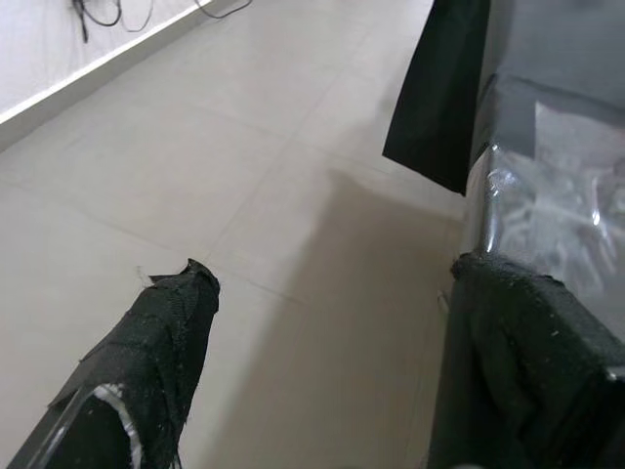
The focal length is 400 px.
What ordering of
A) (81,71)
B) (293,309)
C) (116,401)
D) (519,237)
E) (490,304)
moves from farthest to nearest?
(81,71), (293,309), (519,237), (490,304), (116,401)

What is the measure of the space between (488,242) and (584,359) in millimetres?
73

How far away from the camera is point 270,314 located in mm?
875

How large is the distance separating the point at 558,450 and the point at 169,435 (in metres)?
0.066

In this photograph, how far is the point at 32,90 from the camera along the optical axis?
3.489ft

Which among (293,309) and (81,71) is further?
(81,71)

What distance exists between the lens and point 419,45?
2.477ft

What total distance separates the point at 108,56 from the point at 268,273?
91.7 centimetres

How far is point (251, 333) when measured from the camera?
84.5 centimetres

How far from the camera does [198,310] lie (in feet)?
0.276

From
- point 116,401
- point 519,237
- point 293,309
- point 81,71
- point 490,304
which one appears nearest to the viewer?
point 116,401

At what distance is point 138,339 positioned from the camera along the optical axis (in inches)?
2.64

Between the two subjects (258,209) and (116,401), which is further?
(258,209)

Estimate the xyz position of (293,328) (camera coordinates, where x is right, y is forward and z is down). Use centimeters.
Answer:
(-4.6, 86.3, 19.9)

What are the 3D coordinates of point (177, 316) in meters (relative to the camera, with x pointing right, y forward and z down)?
(-0.026, 0.075, 0.015)

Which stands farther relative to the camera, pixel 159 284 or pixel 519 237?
pixel 519 237

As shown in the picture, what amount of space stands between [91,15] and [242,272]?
89.7 cm

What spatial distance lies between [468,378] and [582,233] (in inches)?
3.49

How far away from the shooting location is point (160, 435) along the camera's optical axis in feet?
0.225

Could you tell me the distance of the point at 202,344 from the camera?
0.086 meters

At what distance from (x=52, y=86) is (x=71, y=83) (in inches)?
2.72

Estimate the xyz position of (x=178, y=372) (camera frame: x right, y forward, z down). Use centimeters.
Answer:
(-2.5, 7.4, 2.5)

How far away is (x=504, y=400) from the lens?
0.076 metres
